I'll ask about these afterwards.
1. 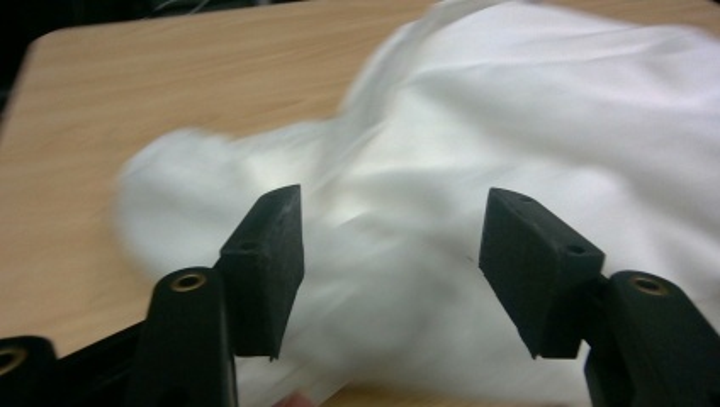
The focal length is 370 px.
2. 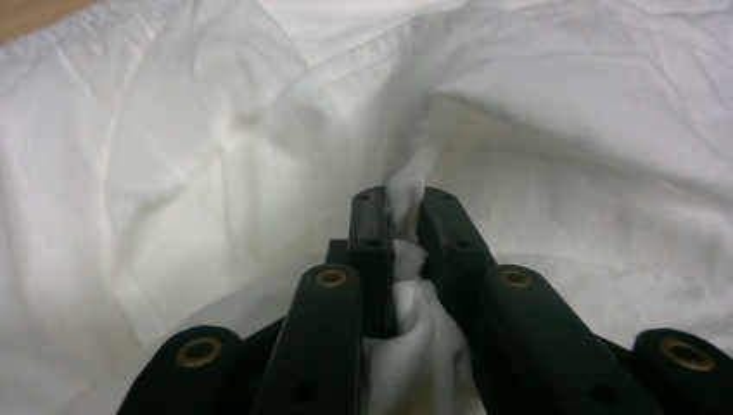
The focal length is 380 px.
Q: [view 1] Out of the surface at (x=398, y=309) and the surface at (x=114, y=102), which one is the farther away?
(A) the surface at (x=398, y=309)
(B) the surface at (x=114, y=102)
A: B
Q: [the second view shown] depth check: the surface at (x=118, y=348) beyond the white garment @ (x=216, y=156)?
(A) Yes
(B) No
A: B
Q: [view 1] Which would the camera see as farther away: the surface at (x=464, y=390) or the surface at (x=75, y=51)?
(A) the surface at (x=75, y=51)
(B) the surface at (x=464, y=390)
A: A
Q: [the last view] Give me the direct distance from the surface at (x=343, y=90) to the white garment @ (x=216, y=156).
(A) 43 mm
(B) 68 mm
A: B
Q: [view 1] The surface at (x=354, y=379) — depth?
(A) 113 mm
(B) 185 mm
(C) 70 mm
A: B
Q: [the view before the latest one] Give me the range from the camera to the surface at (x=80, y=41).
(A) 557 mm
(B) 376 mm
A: B
